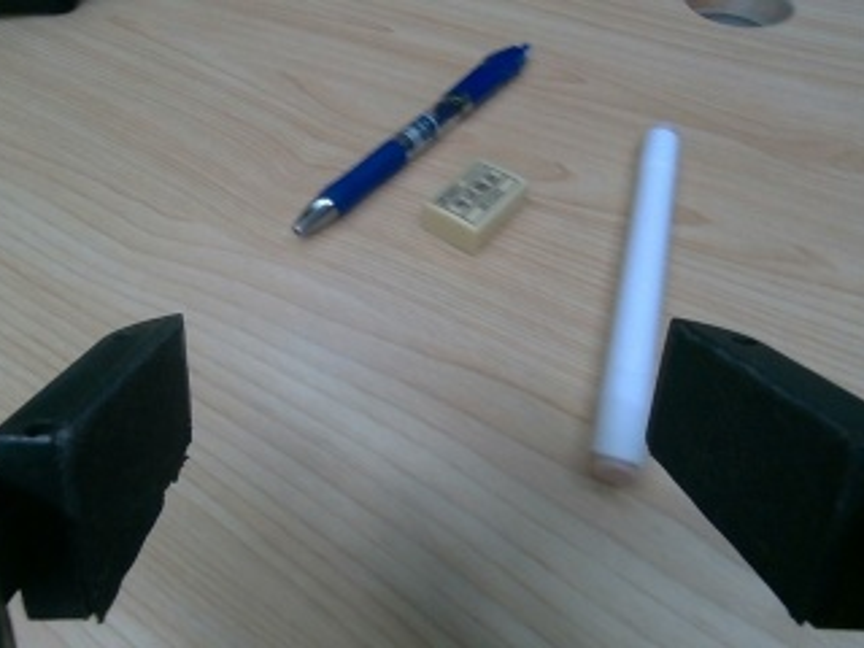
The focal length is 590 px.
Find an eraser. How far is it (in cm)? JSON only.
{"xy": [473, 206], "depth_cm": 19.6}
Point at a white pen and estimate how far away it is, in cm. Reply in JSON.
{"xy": [633, 344], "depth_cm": 16.5}
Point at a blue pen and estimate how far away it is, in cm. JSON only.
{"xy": [503, 63], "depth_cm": 25.3}
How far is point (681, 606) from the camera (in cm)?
13.3
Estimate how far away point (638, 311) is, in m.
0.172
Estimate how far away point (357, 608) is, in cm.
13.7
